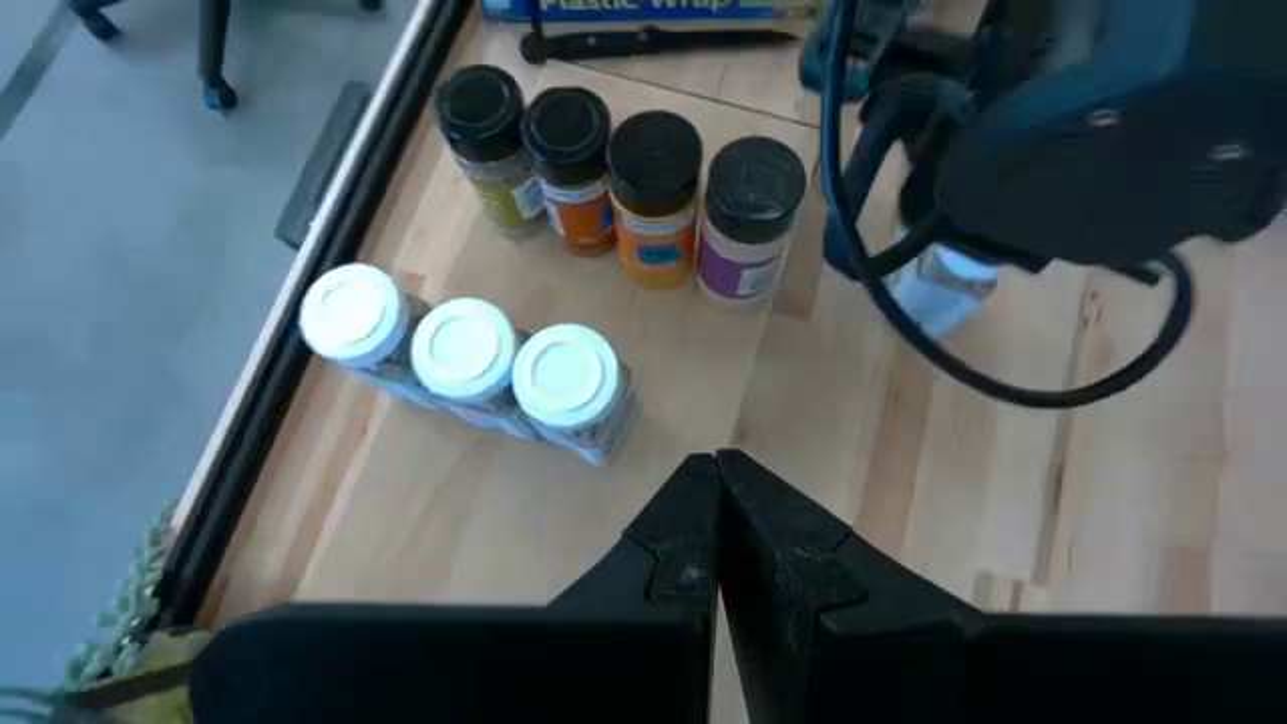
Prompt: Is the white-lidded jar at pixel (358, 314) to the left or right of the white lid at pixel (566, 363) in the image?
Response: left

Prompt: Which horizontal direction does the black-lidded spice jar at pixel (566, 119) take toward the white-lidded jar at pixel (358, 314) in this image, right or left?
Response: left

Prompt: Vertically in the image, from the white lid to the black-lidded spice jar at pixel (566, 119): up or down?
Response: up

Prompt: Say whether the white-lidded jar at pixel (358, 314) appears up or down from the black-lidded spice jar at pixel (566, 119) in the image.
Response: down

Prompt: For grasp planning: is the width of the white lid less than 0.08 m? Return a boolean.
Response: true

